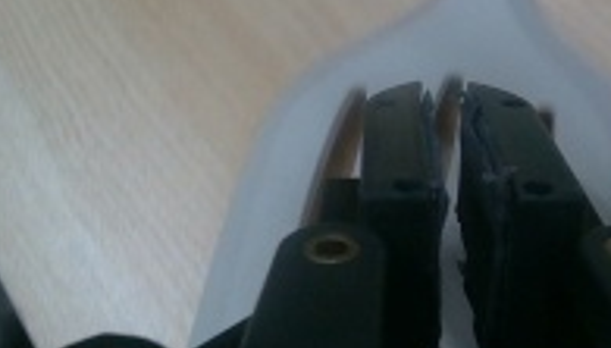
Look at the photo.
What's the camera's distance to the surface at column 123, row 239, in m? 0.158 m
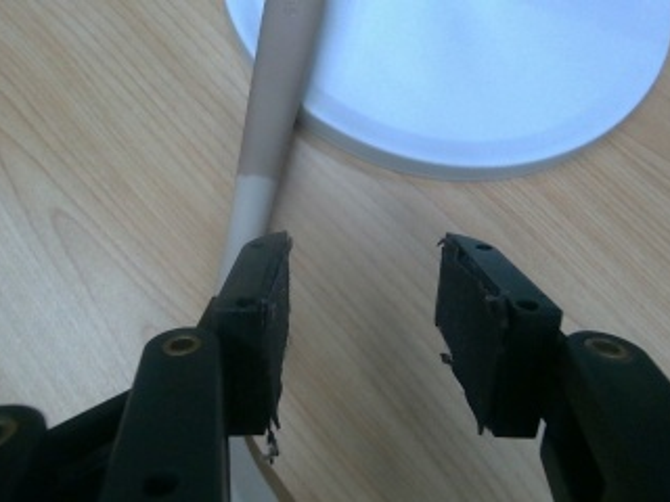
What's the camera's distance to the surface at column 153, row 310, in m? 0.167 m
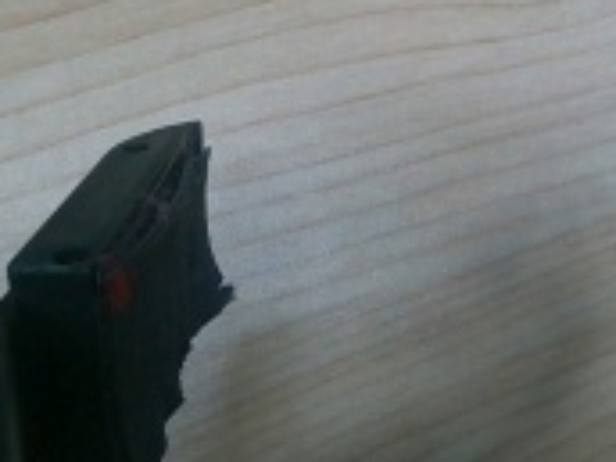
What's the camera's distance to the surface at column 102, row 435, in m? 0.074 m
